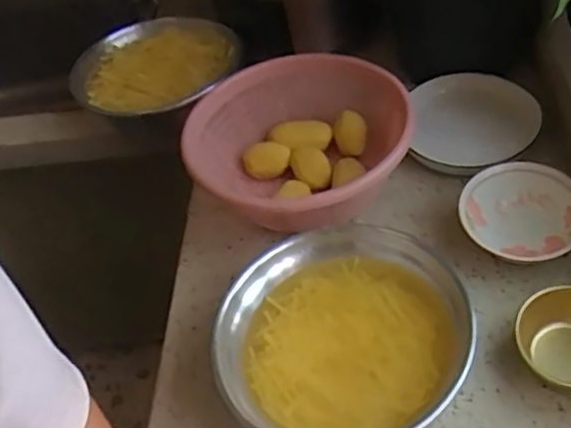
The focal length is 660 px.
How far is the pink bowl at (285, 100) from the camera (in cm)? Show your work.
Edges: (180, 139), (410, 139)
Actual size ~ 30.2 cm
Size in pixels = 410 - 180 = 230 px
Distance from the camera = focal length * actual size / size in pixels = 660 * 30.2 / 230 = 86.7 cm
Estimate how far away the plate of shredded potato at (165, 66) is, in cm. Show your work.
Edges: (69, 83), (241, 47)
Actual size ~ 26.8 cm
Size in pixels = sqrt((241 - 69)**2 + (83 - 47)**2) = 176 px
Distance from the camera = focal length * actual size / size in pixels = 660 * 26.8 / 176 = 100.5 cm
